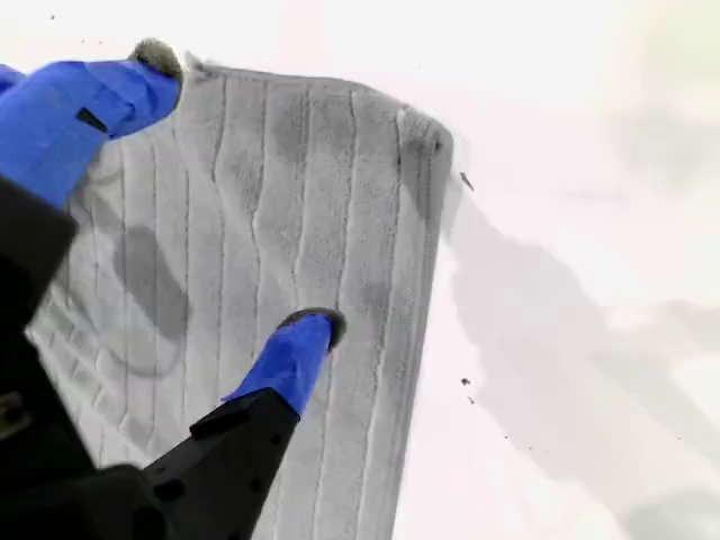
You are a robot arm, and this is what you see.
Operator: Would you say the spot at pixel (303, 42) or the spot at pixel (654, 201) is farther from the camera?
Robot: spot at pixel (303, 42)
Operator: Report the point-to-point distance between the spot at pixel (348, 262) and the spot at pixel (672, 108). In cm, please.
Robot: 13.0
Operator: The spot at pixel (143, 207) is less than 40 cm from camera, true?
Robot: yes
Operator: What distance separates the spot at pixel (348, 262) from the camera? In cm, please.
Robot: 22.4
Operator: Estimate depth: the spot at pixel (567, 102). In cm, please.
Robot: 17.1
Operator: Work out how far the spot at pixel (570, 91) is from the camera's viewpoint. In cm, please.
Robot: 16.9
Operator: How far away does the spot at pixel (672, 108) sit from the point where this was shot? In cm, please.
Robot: 15.6
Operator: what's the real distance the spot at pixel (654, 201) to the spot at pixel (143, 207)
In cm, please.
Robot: 24.7
